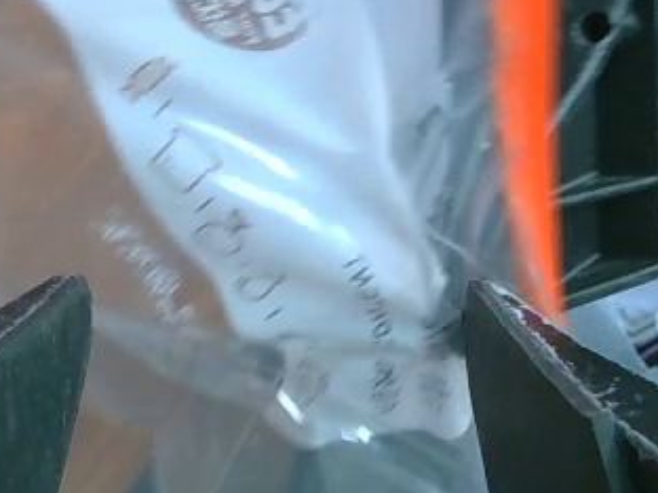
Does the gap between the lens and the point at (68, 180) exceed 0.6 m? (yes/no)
no

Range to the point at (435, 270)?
Maybe 0.161 m.

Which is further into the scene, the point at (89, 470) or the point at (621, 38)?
The point at (89, 470) is deeper.

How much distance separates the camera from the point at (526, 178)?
About 0.176 m.

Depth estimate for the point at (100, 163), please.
The depth is 0.451 m.

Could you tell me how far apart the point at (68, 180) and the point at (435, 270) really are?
They're about 0.317 m apart.

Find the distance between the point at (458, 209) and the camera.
0.173 m, roughly.

